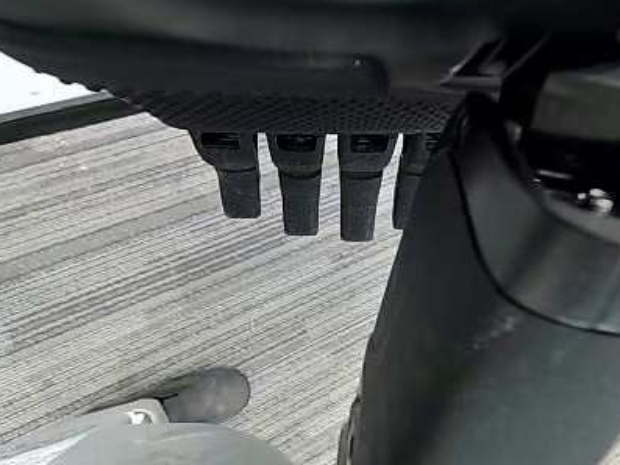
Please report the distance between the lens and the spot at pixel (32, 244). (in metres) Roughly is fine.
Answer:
about 0.56 metres
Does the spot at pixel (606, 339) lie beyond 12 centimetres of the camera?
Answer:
no
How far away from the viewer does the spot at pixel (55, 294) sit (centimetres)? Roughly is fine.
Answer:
about 56 centimetres
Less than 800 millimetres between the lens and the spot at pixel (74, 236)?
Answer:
yes
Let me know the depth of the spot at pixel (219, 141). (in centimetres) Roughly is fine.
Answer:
about 12 centimetres
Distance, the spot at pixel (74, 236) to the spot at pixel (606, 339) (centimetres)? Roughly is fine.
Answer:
about 60 centimetres
